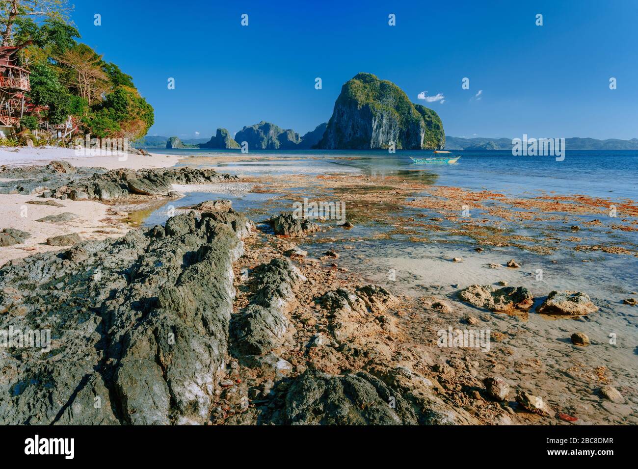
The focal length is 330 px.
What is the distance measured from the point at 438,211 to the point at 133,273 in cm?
1540

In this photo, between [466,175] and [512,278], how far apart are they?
3674 centimetres

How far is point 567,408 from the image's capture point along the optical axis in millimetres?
4434

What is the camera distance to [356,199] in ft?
71.5

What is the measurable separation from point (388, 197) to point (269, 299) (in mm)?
17545

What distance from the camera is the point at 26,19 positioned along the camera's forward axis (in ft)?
137

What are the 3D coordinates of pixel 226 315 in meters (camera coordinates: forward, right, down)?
(5.77, -1.60, 1.40)

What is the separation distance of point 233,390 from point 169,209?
14.6m

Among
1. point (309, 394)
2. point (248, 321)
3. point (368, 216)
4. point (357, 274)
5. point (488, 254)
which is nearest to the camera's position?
point (309, 394)

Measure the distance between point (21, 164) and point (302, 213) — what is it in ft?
88.3

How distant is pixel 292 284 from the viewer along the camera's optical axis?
7.63 metres

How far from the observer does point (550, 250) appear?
1126cm

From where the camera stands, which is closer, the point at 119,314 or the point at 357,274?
the point at 119,314

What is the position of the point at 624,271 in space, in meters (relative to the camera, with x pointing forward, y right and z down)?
(9.41, 8.64, 1.05)

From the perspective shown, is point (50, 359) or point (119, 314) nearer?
point (50, 359)

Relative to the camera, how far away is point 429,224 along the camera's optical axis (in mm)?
14719

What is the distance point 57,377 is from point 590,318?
8.96 meters

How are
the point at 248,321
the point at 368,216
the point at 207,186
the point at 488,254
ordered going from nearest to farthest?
the point at 248,321 → the point at 488,254 → the point at 368,216 → the point at 207,186

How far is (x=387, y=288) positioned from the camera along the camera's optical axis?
806cm

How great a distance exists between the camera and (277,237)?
1253 centimetres

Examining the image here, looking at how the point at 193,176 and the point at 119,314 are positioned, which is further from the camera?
the point at 193,176

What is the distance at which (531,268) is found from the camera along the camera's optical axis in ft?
31.5

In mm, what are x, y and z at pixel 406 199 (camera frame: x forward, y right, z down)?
(21766, 5719, -2259)
